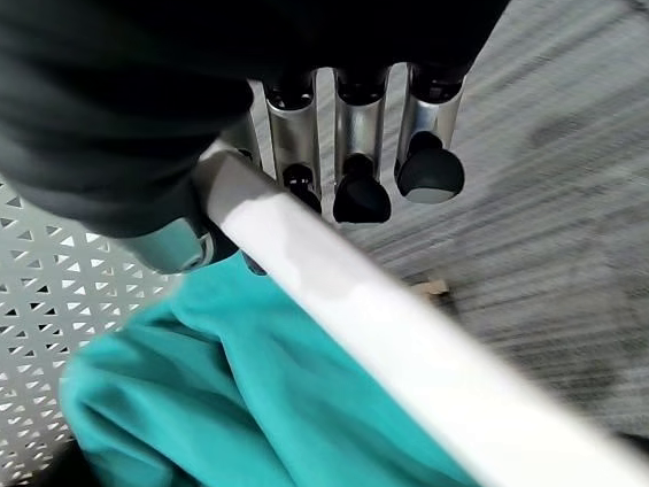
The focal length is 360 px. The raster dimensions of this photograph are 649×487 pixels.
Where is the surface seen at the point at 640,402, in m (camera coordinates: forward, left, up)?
(0.501, -0.442, -0.223)

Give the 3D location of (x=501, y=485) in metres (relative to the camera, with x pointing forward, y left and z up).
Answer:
(0.065, -0.032, -0.044)

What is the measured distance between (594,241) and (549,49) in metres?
0.309

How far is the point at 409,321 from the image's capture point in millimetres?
77

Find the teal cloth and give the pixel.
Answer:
(256, 424)

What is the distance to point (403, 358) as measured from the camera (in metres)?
0.076

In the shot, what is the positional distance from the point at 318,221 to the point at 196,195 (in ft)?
0.110

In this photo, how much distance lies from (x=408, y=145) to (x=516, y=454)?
94 millimetres

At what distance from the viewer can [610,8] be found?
540mm

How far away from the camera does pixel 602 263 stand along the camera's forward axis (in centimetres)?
53.7

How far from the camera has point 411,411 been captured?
0.249 feet

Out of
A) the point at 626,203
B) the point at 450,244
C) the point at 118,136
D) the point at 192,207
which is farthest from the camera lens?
the point at 450,244

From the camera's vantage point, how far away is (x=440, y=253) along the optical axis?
0.697m

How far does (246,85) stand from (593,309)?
0.640 m

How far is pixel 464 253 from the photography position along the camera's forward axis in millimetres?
666

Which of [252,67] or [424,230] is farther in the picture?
[424,230]

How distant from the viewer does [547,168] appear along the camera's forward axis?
0.585 metres

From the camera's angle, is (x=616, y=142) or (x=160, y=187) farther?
(x=616, y=142)
